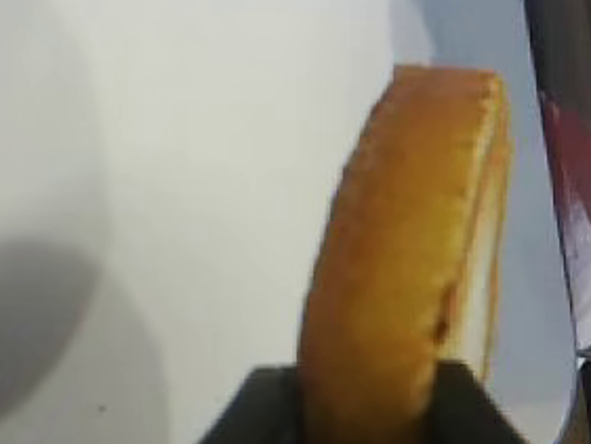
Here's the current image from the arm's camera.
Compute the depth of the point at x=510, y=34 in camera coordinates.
29.7 cm.
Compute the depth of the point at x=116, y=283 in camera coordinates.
21.2 cm.
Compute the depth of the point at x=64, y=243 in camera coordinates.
20.1 cm.
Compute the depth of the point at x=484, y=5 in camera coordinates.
29.8 cm.
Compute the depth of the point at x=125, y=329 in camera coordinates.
21.3 cm.
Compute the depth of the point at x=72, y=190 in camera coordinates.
20.2 cm.
